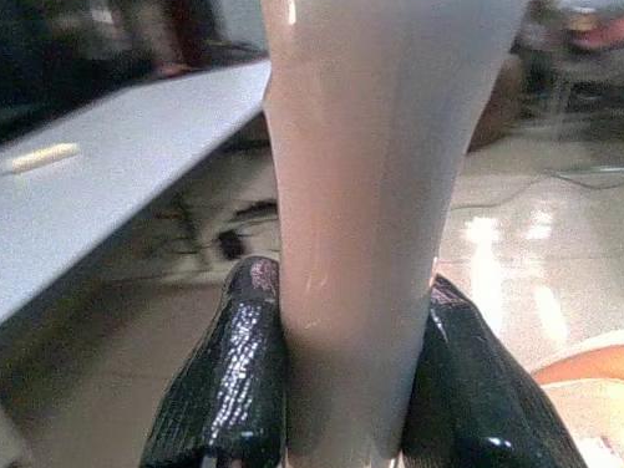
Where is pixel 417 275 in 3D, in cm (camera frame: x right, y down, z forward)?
(1.3, 0.5, 6.2)

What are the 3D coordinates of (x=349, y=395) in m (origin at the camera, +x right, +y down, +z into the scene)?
(0.005, 0.022, 0.070)

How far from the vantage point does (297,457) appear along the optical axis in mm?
79

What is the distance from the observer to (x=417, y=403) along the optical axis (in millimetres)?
74

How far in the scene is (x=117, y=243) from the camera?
1.828 ft

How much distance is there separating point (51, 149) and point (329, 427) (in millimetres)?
956

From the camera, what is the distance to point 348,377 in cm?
6.8

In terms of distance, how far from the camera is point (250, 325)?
69 mm

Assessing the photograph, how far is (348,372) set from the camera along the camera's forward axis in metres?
0.068

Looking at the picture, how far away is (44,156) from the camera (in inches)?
34.60

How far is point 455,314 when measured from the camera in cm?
7.5

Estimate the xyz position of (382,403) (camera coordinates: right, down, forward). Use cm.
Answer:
(1.0, 2.4, 7.3)

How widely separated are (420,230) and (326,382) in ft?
0.084

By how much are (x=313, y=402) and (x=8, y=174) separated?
95.4cm

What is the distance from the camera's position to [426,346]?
0.241ft

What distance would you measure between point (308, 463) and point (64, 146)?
0.946 m
